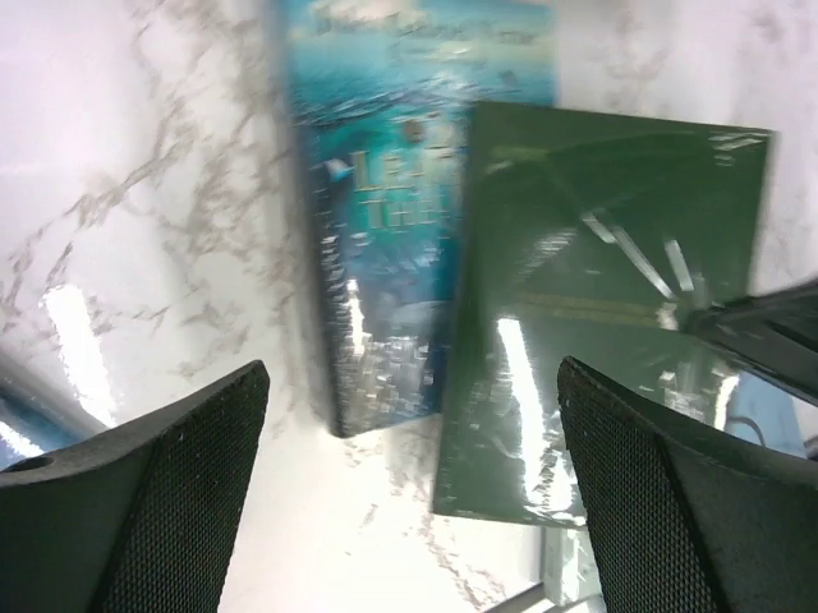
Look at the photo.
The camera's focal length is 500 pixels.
Operator: In a mirrored, selfie-style preview of this shot, which way from the dark green book at (611, 222) is the blue book at (387, 73): right or left?
Robot: right
Operator: Would it be wrong to deny that the dark green book at (611, 222) is to the right of the blue book at (387, 73), from the camera's perspective?
Robot: yes
Operator: If this photo were flipped upside down, would the blue book at (387, 73) appear below the dark green book at (611, 222)?
Robot: yes
